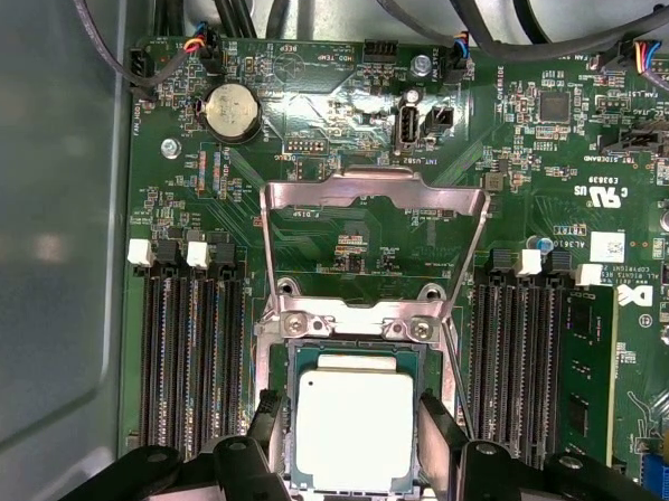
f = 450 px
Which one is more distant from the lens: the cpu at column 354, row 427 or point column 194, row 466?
The cpu at column 354, row 427.
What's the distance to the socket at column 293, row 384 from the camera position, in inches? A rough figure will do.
7 in.
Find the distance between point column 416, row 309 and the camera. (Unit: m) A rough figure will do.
0.17 m.
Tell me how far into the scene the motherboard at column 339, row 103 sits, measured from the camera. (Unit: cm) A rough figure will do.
17 cm.
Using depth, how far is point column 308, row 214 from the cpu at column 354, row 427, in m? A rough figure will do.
0.08 m.
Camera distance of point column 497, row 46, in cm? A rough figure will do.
16 cm.
